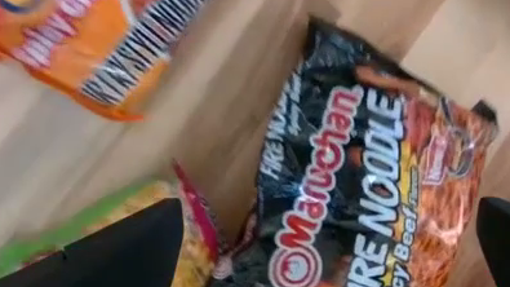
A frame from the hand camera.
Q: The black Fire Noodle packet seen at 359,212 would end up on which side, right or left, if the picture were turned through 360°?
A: Right
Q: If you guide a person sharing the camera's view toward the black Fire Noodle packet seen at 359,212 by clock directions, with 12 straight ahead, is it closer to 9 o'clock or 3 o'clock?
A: 3 o'clock
